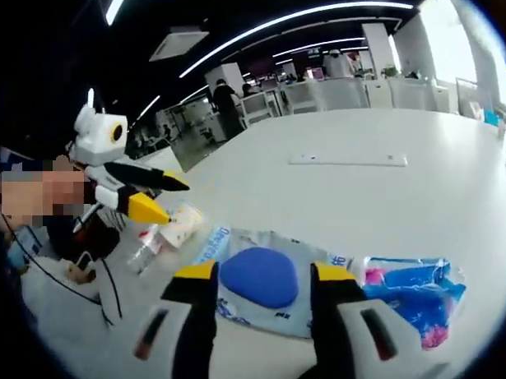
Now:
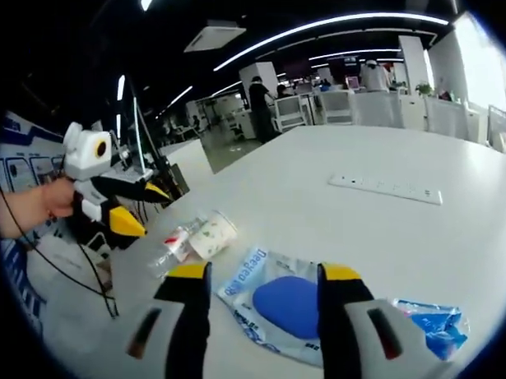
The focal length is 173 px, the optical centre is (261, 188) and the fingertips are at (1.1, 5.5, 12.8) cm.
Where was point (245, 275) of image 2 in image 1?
[211, 253]
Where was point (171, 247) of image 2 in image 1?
[144, 241]
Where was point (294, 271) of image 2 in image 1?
[256, 243]
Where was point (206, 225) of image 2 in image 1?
[173, 213]
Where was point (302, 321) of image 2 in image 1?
[272, 292]
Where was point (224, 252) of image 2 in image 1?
[192, 238]
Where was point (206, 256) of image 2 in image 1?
[177, 244]
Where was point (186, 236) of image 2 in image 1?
[157, 228]
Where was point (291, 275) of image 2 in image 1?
[254, 247]
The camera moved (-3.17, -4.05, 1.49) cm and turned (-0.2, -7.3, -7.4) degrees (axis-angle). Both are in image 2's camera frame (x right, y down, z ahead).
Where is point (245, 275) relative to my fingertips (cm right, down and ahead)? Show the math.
In image 1: (211, 253)
Lens distortion: too large to triangulate
Depth: about 23.3 cm
Right of the camera: about -2.4 cm
Down from the camera: about 12.9 cm
From the fingertips = (right, down, depth) - fingertips = (-2.4, 12.9, 23.3) - (1.1, 5.5, 12.8) = (-3.5, 7.4, 10.5) cm
Between the fingers? no
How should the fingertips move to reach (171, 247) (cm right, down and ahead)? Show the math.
In image 1: (144, 241)
Lens distortion: too large to triangulate
Depth: about 28.1 cm
Right of the camera: about -17.0 cm
Down from the camera: about 11.1 cm
From the fingertips = (right, down, depth) - fingertips = (-17.0, 11.1, 28.1) - (1.1, 5.5, 12.8) = (-18.1, 5.6, 15.3) cm
Between the fingers? no
